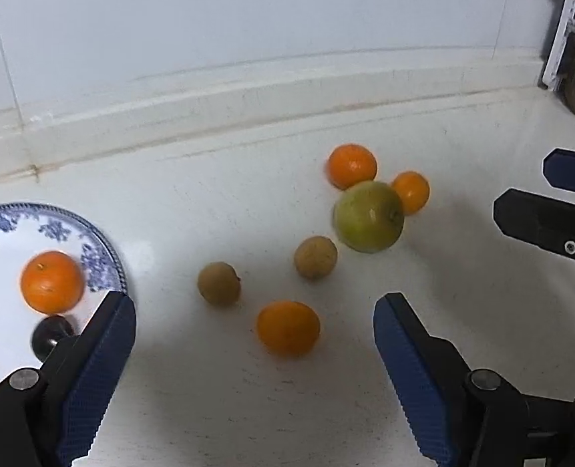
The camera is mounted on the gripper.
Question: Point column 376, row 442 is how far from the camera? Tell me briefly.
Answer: The range from the camera to point column 376, row 442 is 196 mm.

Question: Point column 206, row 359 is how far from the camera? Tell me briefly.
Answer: The range from the camera to point column 206, row 359 is 225 mm.

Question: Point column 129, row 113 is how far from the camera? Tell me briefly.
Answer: The range from the camera to point column 129, row 113 is 336 mm.

